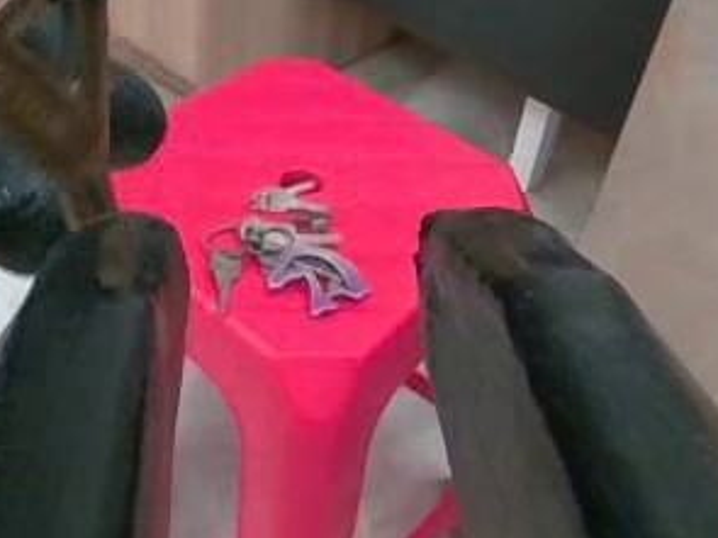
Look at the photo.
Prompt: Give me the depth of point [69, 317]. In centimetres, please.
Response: 7.2 cm

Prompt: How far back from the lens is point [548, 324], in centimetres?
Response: 7.4 cm

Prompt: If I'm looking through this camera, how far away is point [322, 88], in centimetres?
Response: 79.5 cm

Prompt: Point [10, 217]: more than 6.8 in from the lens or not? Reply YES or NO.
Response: NO

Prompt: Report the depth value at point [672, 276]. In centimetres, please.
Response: 37.7 cm

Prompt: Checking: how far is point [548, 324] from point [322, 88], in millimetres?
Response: 739 mm

